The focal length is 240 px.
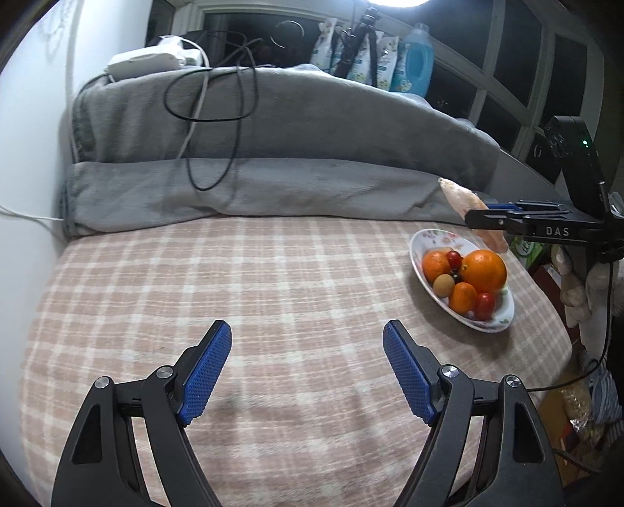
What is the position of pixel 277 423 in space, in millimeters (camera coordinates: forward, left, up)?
(144, 22, -119)

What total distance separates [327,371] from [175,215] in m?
0.26

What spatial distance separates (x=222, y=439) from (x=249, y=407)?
0.111 feet

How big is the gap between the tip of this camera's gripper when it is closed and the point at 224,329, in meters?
0.05

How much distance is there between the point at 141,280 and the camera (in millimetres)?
213

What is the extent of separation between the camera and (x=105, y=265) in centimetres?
21.2

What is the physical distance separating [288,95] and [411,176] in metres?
0.24

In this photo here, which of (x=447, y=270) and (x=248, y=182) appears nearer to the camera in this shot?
(x=447, y=270)

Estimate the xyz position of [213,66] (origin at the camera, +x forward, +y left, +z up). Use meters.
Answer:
(0.224, 0.125, 0.255)

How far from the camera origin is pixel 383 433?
14.5 centimetres

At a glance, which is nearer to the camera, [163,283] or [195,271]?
[163,283]

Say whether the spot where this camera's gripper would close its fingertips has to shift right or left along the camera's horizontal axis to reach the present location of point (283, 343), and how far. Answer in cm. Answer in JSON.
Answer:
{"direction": "left", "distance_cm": 2.0}

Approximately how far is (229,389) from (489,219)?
0.26 m

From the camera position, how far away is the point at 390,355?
105mm

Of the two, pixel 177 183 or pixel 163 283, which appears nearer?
pixel 163 283

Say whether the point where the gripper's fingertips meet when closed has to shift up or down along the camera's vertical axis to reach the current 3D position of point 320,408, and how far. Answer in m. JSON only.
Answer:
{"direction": "down", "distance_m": 0.079}

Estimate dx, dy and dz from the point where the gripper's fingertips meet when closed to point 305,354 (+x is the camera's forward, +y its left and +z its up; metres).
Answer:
(0.063, 0.001, -0.046)

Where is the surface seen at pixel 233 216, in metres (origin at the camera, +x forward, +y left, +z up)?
(0.315, 0.100, 0.058)

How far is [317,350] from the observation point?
7.78 inches

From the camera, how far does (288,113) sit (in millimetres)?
284

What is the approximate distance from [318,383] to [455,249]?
0.28 metres

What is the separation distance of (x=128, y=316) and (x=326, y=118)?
1.133 feet

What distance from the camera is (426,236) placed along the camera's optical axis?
1.018 ft

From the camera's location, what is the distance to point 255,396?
157 millimetres

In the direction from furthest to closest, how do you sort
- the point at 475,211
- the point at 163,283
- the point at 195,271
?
1. the point at 195,271
2. the point at 163,283
3. the point at 475,211

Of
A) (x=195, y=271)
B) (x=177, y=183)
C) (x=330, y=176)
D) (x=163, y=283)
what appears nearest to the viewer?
(x=163, y=283)

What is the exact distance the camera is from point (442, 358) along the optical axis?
201mm
